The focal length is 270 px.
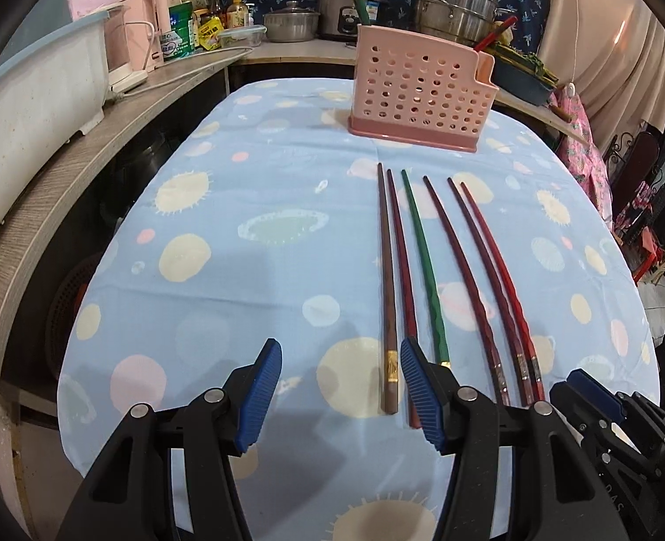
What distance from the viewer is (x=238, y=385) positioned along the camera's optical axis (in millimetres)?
83

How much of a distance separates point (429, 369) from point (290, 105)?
415 mm

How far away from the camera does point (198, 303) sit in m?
0.17

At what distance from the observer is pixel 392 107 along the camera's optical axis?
27.9 cm

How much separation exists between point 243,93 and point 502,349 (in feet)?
1.78

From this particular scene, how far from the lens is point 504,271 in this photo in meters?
0.20

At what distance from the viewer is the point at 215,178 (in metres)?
0.25

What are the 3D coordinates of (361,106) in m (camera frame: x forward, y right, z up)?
(0.285, 0.034, 0.200)

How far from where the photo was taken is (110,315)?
0.16 metres

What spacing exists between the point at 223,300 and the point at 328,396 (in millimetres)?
96

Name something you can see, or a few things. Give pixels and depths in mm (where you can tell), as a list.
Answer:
- wooden counter [75,161]
- white tub [40,78]
- blue spotted tablecloth [260,267]: 194 mm
- pink perforated utensil holder [420,100]: 265 mm

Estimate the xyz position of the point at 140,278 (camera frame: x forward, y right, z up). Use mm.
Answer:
(182, -158, -6)

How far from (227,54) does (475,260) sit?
0.64 metres

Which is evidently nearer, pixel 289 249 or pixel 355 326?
pixel 355 326

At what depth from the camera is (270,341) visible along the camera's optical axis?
0.375ft

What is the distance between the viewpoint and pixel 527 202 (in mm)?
265

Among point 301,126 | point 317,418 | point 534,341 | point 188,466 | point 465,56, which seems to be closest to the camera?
point 188,466

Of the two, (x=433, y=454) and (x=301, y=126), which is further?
(x=301, y=126)
